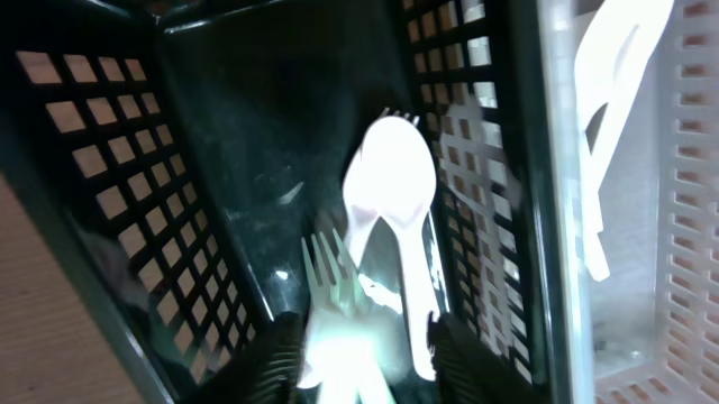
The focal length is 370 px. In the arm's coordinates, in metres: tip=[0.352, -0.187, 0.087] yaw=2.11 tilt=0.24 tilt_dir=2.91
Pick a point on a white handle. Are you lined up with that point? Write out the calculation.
White handle: at (420, 296)
Going straight down, the gripper lands at: (330, 220)
Offset right in the picture ≈ 0.046 m
Offset up in the picture ≈ -0.042 m
Picture right, in the arm's axes = (cos(yaw), sin(yaw)) = (cos(2.11), sin(2.11)) = (-0.513, 0.858)
Picture up, in the arm's axes = (-sin(yaw), cos(yaw)) = (-0.858, -0.513)
Move = offset right × picture right + offset up × picture up = 0.046 × (-0.513, 0.858) + (-0.042) × (-0.858, -0.513) = (0.012, 0.061) m
Goal = tip + move = (0.352, -0.187) + (0.012, 0.061) = (0.364, -0.126) m
Distance to move = √(0.012² + 0.061²) = 0.062 m
Lined up (within 0.02 m)? 0.062 ≥ 0.02, so no
